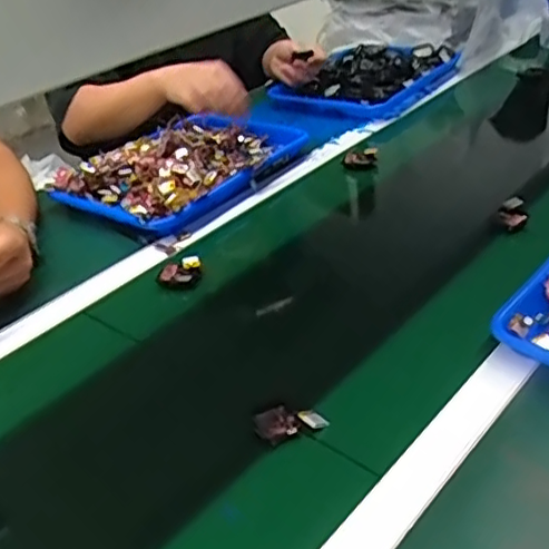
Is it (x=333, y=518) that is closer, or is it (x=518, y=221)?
(x=333, y=518)

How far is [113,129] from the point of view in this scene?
1.104 metres

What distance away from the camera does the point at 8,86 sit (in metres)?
1.408

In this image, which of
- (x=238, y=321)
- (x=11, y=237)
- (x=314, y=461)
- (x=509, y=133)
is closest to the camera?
(x=314, y=461)

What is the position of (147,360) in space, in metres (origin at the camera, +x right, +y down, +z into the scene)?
(-0.252, 0.170, 1.374)

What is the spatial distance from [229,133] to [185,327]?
438mm

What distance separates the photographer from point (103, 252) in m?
0.886

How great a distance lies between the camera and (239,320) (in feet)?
4.489

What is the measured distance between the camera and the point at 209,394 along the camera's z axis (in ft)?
4.517

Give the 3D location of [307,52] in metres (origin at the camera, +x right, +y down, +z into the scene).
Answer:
(0.055, -0.362, 1.141)

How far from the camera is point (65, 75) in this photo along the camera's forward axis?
1421 millimetres

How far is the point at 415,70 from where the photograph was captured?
1.282 meters

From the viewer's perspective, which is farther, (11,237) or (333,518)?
(11,237)

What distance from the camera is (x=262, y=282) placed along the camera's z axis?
148.1 centimetres

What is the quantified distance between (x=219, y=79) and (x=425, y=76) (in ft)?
1.533

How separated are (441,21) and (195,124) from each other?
0.544m

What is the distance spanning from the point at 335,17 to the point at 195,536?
1177mm

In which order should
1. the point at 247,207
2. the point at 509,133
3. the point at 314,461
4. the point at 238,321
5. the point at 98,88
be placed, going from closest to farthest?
1. the point at 314,461
2. the point at 247,207
3. the point at 98,88
4. the point at 238,321
5. the point at 509,133

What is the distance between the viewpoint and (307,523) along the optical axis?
51.0cm

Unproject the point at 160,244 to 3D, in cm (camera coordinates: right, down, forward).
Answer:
(-14.0, -3.7, 85.9)

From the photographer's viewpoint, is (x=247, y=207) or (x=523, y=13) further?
(x=523, y=13)

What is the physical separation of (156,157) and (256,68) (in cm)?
58.3

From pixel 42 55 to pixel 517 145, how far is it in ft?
3.775
